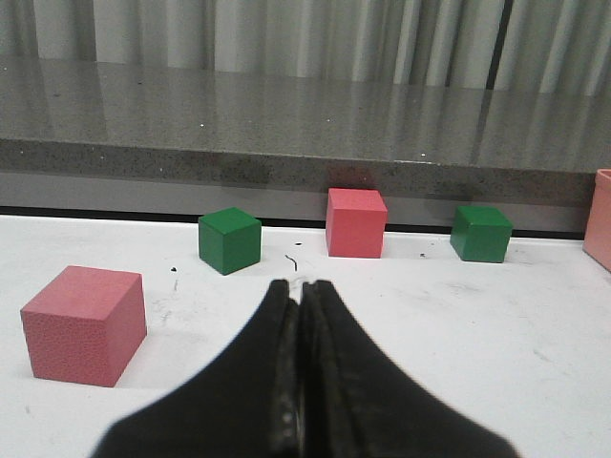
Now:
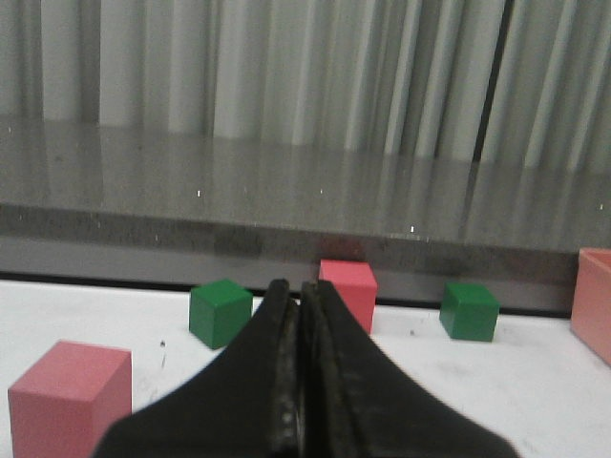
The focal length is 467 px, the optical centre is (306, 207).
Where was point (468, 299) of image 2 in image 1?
[480, 221]
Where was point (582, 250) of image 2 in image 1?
[600, 171]
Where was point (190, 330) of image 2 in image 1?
[200, 256]
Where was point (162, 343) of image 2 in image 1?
[173, 269]
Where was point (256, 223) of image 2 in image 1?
[262, 152]
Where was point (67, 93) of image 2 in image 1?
[61, 30]
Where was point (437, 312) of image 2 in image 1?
[448, 234]
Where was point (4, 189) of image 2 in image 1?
[3, 124]
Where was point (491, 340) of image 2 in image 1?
[502, 260]
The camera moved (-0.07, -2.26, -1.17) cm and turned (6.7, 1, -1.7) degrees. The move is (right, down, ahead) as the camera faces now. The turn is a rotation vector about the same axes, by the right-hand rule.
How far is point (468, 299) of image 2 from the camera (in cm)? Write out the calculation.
In image 1: (480, 221)
Lens distortion: small
Corrected for the turn = (480, 221) rotated by (-6.7, -1, 1.7) degrees = (471, 281)
Shift in y = 281 - 299 = -18 px
Pixels from centre = 281 - 207 = 74 px
Depth = (focal length * move down - pixels from centre * move ahead) / shift = (467 * (-2.26) - 74 * (-1.17)) / (-18) = (-1055.42 - (-86.58)) / (-18) = -968.84 / (-18) = 53.8 cm
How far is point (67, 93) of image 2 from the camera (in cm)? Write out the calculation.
In image 1: (61, 30)
Lens distortion: small
Corrected for the turn = (61, 30) rotated by (-6.7, -1, 1.7) degrees = (64, 82)
Shift in y = 82 - 93 = -11 px
Pixels from centre = 82 - 207 = -125 px
Depth = (focal length * move down - pixels from centre * move ahead) / shift = (467 * (-2.26) - (-125) * (-1.17)) / (-11) = (-1055.42 - 146.25) / (-11) = -1201.67 / (-11) = 109.2 cm
